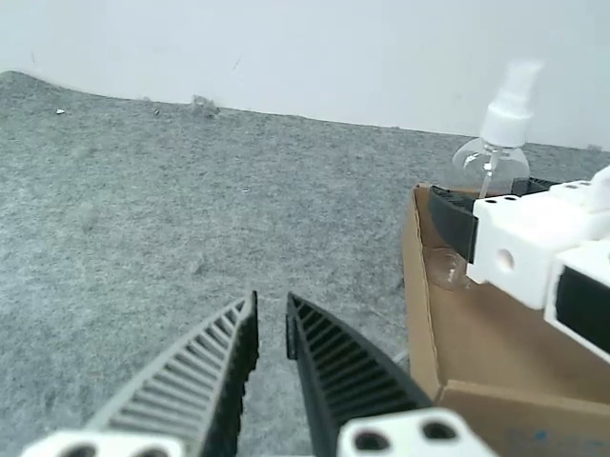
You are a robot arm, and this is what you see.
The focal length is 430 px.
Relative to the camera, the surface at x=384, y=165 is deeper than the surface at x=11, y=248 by 0.131 metres.
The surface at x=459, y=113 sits 0.524 metres from the camera.
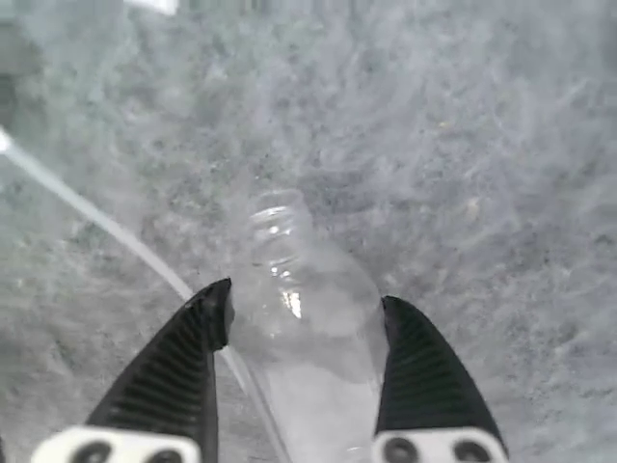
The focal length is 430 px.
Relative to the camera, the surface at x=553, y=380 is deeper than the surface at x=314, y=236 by 0.024 metres.
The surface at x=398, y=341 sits 0.109 metres from the camera.
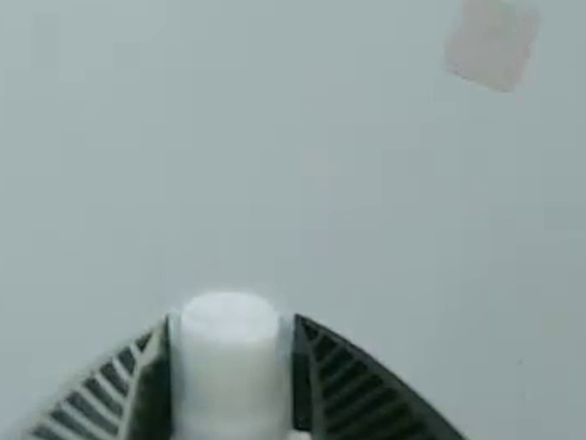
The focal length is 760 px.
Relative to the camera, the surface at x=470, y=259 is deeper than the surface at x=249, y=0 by 0.090 metres.
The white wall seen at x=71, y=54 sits 0.555 metres from the camera.
